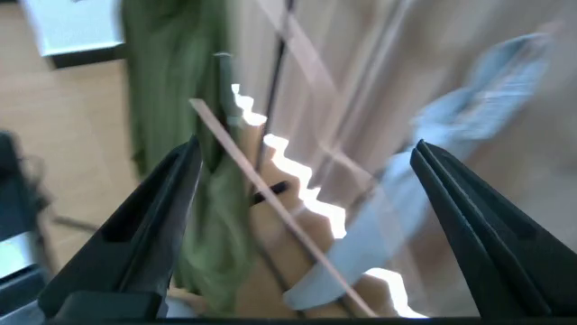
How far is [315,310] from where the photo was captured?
42.19 inches

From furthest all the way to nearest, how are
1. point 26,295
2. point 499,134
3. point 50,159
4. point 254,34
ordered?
point 50,159, point 254,34, point 499,134, point 26,295

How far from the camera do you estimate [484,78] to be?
1.651ft

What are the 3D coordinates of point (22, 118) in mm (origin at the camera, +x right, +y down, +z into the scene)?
(-1364, -221, 1507)

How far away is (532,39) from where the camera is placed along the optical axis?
17.16 inches

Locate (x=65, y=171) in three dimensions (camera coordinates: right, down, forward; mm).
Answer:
(-1020, 50, 1350)

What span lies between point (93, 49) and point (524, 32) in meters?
2.166

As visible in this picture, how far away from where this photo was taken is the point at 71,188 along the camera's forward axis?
4.282ft

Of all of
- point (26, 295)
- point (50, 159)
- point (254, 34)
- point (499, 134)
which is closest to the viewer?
point (26, 295)

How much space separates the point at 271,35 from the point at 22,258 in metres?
0.796

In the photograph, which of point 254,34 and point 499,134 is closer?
point 499,134

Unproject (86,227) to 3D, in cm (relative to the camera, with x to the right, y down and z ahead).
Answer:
(-82.6, 27.3, 120.6)

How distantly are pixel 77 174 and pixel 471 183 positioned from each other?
1.616 meters

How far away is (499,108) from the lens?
0.498 meters

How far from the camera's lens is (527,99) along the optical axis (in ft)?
1.569

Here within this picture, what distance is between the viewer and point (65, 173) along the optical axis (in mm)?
1347

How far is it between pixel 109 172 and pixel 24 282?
115.2cm

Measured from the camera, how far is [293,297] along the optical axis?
1050 mm

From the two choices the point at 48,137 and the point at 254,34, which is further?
the point at 48,137

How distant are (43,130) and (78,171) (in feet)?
1.159

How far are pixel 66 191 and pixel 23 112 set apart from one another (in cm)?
61.7

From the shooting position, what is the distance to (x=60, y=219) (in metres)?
1.208
